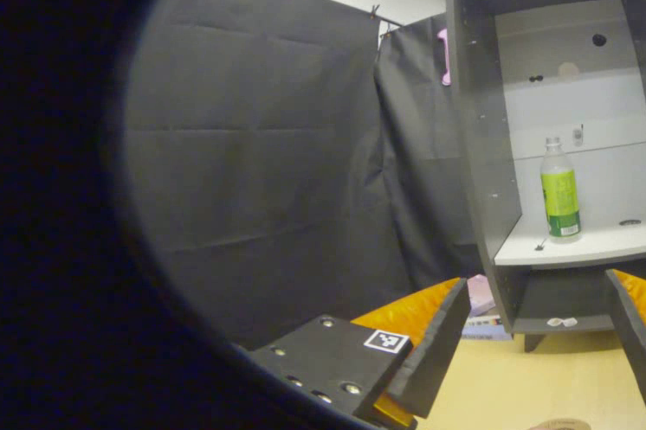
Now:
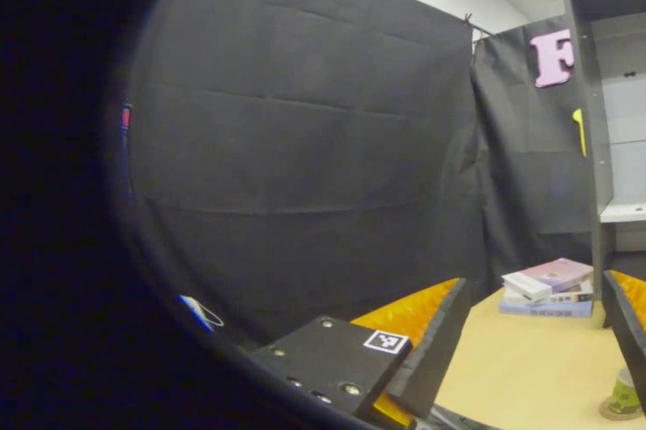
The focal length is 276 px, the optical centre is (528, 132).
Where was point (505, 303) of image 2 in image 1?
hidden
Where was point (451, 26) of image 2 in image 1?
[355, 20]
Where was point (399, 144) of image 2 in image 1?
[300, 162]
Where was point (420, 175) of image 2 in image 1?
[325, 192]
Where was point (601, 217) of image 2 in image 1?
[495, 259]
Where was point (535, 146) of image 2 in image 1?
[442, 151]
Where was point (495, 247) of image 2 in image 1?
[415, 259]
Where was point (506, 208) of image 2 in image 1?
[418, 218]
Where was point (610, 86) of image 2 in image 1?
[513, 93]
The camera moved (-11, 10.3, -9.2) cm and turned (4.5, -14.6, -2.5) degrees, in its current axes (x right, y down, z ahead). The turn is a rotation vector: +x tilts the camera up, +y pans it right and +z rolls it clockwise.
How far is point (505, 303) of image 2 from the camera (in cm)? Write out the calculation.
Match in image 1: hidden, so can't triangulate
Estimated depth ≈ 64.0 cm
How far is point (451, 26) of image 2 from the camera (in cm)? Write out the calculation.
Match in image 1: (355, 20)
Lens distortion: too large to triangulate
Estimated depth ≈ 147.0 cm
